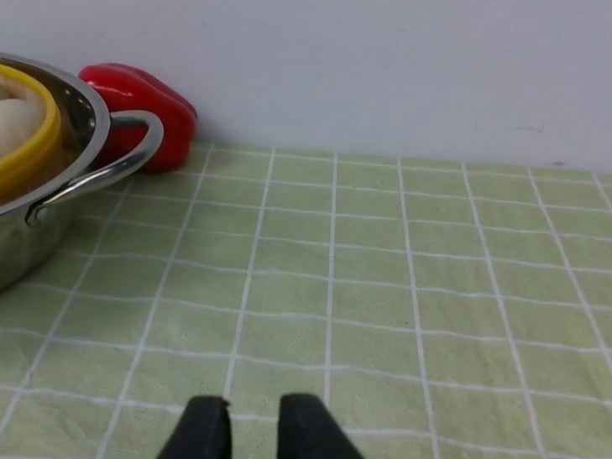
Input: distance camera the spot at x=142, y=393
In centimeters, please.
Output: Approximately 35.4 cm.
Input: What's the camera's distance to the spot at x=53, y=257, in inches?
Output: Approximately 17.5 in.
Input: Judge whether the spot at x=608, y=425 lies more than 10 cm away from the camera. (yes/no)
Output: Yes.
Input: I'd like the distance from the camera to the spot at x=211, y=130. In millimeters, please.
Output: Approximately 590 mm.
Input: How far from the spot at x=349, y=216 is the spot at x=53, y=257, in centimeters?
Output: Approximately 19.3 cm.
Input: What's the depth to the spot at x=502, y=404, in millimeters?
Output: Approximately 370 mm.
